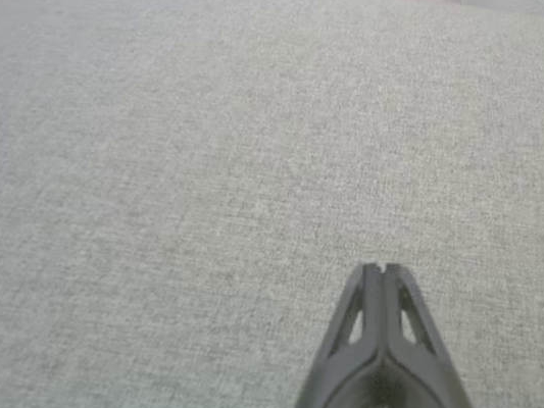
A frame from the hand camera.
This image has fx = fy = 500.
Measured from the camera, the surface at (234, 321) is fifteen centimetres away.
Between the surface at (390, 208) and the surface at (252, 360), the object deeper in the scene is the surface at (390, 208).
Checking the surface at (196, 309) against the surface at (37, 190), the farther from the camera turns out to be the surface at (37, 190).
In terms of distance to the camera, between the surface at (275, 293) and the surface at (376, 374) the larger belongs to the surface at (275, 293).
The surface at (390, 208) and the surface at (376, 374) sit about eleven centimetres from each other.
